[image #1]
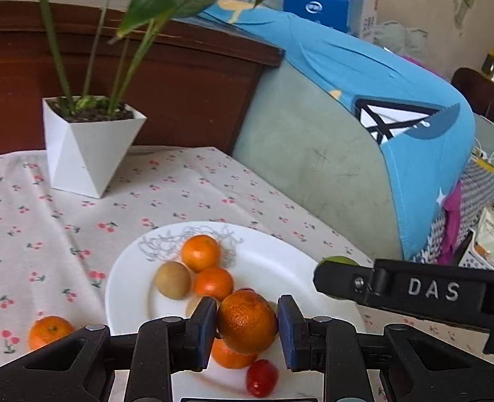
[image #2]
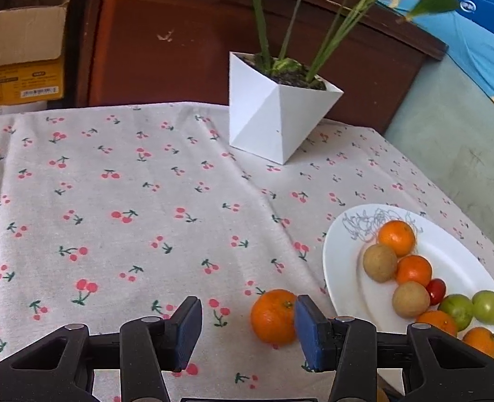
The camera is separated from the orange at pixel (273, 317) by 17.5 cm.
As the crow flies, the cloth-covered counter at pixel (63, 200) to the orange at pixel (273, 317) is 15.5 cm.
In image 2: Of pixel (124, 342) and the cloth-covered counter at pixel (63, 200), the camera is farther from the cloth-covered counter at pixel (63, 200).
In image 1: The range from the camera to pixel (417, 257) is 46.5 cm.
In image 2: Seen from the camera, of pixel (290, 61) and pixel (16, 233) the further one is pixel (290, 61).
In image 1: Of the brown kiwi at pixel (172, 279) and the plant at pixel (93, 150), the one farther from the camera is the plant.
